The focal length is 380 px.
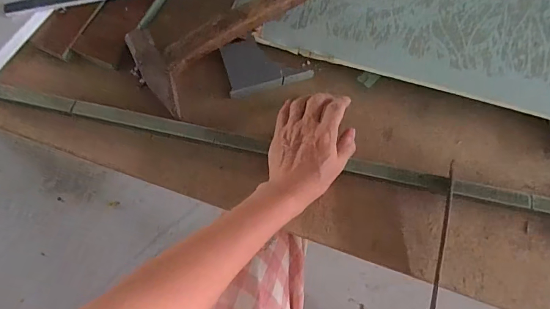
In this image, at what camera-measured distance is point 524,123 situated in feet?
1.514

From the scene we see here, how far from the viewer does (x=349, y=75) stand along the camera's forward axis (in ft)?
1.570

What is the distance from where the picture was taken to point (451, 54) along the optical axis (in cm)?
47.7

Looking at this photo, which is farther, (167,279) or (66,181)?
(66,181)

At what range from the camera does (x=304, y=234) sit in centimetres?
42.4

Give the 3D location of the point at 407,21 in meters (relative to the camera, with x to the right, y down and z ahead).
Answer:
(0.176, -0.176, 0.501)

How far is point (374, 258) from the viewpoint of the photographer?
0.411 meters

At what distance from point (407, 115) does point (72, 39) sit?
1.446ft

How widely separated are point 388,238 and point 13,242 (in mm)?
1024

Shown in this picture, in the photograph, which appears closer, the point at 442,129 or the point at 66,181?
the point at 442,129

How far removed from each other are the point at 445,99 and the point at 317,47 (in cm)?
17.2

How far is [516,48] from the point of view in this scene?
0.481m

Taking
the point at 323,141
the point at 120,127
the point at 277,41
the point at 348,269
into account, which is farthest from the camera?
the point at 348,269

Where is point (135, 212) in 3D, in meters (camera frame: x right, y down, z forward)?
(-0.365, 0.152, 0.991)

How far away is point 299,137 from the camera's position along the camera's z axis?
1.341ft

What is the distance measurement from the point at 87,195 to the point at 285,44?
0.802m

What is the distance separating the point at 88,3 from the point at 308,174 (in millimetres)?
376

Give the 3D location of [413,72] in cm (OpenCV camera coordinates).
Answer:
(17.2, -10.2, 47.2)

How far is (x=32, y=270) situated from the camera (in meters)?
1.016

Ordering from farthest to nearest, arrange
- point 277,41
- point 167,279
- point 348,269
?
point 348,269, point 277,41, point 167,279

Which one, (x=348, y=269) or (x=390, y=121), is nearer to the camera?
(x=390, y=121)

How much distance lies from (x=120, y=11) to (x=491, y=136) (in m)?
0.503

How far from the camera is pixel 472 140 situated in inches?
18.18
